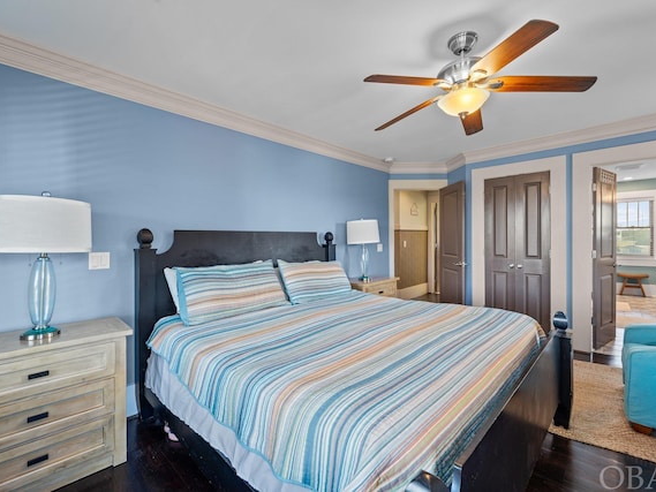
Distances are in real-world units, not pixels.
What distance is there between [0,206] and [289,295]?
1844 mm

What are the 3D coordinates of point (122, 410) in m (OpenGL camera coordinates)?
(-1.21, -0.97, -1.87)

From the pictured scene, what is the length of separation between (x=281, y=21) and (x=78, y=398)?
234cm

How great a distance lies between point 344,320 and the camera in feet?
6.88

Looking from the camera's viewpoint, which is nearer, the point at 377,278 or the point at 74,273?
the point at 74,273

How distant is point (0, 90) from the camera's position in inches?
74.2

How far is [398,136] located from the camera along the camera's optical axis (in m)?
3.62

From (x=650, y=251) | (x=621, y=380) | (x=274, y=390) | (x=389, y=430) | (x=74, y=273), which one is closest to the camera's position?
(x=389, y=430)

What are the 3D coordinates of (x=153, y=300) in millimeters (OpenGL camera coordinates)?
(-1289, -401, -2351)

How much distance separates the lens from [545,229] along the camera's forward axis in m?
3.85

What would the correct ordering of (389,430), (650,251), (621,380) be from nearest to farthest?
1. (389,430)
2. (621,380)
3. (650,251)

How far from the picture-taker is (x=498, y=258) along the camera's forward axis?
4.21 meters

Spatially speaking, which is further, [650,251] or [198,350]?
[650,251]

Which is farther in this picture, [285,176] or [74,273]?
[285,176]

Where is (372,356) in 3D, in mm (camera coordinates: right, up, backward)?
(206, -508, -1459)

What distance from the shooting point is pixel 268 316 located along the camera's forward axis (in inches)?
87.4

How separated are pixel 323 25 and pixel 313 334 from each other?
5.70ft

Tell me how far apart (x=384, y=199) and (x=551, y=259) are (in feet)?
7.39

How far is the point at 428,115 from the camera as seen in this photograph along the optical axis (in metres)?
3.03

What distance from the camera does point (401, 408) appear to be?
1.02 meters

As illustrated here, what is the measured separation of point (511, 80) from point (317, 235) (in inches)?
96.5

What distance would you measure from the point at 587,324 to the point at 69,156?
5.06 meters

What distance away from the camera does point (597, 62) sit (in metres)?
2.15
